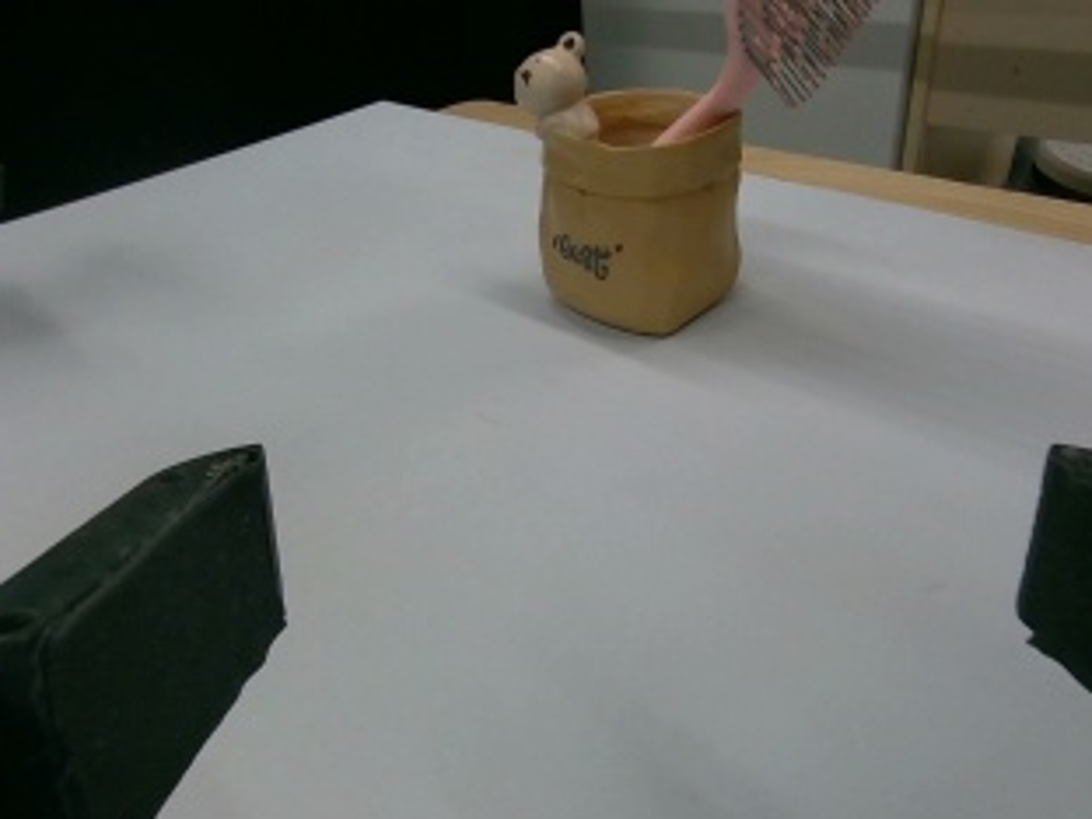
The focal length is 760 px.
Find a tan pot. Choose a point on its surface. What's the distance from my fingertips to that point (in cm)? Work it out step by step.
Where the fingertips would meet: at (639, 463), depth ≈ 11.2 cm
Tan pot: at (638, 246), depth ≈ 28.3 cm
Forward = object depth - fingertip depth = 28.3 - 11.2 = 17.1 cm
Right of the fingertips ≈ 1.3 cm
Down from the fingertips ≈ -7.1 cm
Distance = sqrt(forward^2 + right^2 + down^2) = sqrt(17.1^2 + 1.3^2 + (-7.1)^2) = 18.6 cm
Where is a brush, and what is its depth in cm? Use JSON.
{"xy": [789, 36], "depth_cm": 25.0}
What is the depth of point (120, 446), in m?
0.285
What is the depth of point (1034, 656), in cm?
17.6
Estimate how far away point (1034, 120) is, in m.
1.255
